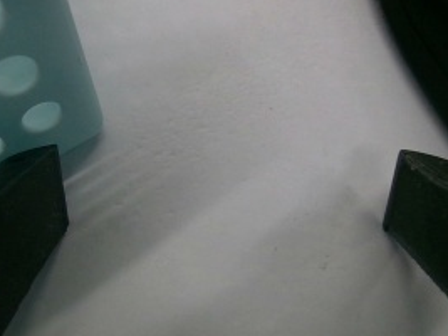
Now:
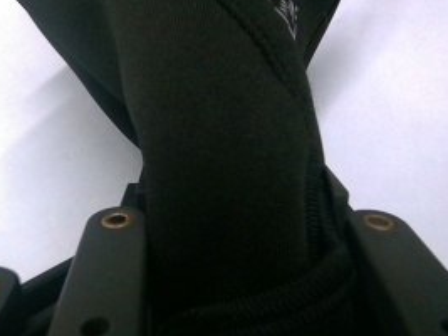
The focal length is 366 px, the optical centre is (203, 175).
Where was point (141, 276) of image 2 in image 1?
on the gripper
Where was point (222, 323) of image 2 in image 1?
out of view
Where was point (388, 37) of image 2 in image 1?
out of view
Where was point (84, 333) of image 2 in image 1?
on the gripper
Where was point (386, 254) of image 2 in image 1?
on the gripper
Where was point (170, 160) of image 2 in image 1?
out of view
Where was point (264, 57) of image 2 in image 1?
out of view
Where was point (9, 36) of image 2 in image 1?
out of view
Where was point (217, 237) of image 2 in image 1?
out of view
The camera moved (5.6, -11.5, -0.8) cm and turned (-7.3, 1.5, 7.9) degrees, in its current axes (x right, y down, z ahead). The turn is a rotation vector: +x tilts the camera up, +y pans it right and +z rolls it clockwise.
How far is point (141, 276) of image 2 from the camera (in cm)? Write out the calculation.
Match in image 1: it moves with the camera, so can't triangulate
Estimated depth ≈ 6.3 cm
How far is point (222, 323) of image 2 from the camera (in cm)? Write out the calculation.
Match in image 1: out of view, so can't triangulate
Estimated depth ≈ 6.8 cm
